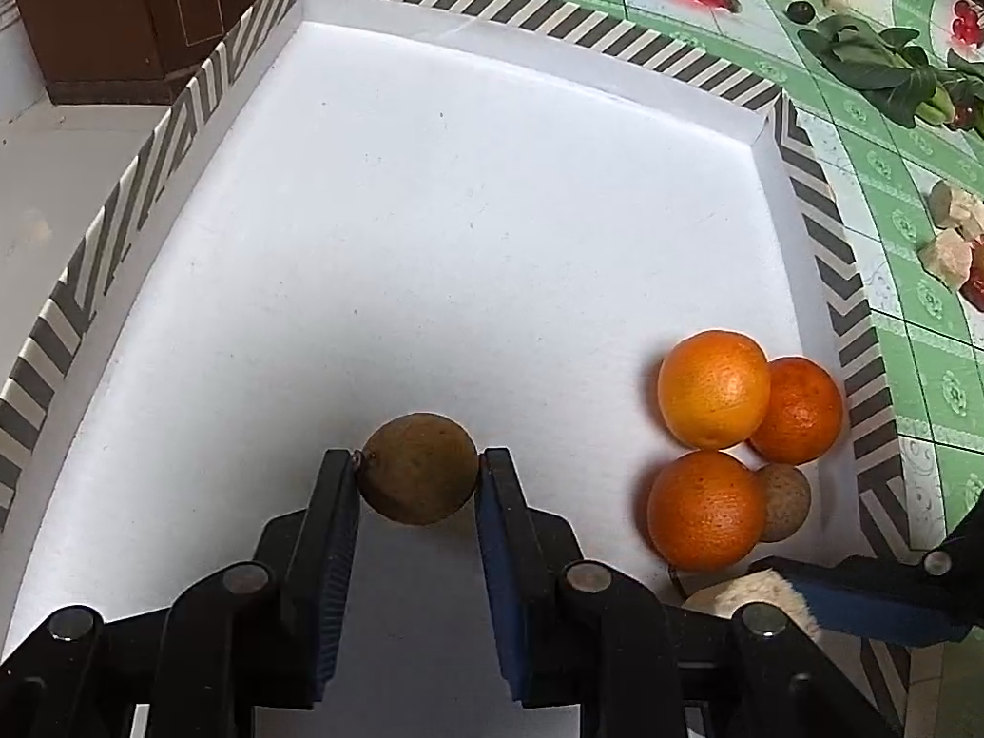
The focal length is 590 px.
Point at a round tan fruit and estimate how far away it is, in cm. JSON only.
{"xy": [419, 471], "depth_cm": 11.0}
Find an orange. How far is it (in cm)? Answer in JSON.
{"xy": [715, 380], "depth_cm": 13.5}
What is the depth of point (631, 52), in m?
0.222
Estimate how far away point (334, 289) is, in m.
0.168
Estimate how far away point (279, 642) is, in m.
0.072
